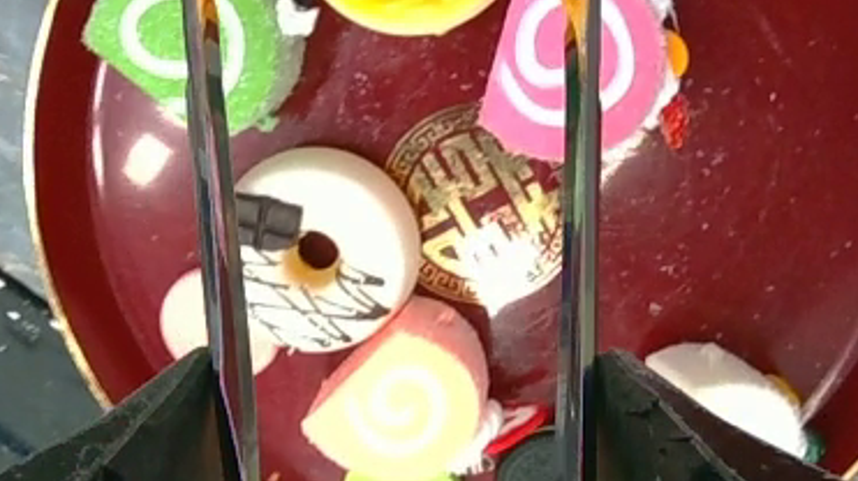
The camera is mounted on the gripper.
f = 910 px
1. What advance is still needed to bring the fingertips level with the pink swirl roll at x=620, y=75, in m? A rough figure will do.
Still 0.12 m.
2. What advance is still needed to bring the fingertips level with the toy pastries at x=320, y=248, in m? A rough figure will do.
Still 0.12 m.
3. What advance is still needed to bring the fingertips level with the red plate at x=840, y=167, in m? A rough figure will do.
Still 0.13 m.
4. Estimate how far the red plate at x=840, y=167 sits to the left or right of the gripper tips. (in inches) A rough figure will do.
Close to 5 in to the right.
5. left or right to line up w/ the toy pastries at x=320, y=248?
The toy pastries at x=320, y=248? left.
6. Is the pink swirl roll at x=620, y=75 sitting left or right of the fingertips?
My answer: right.
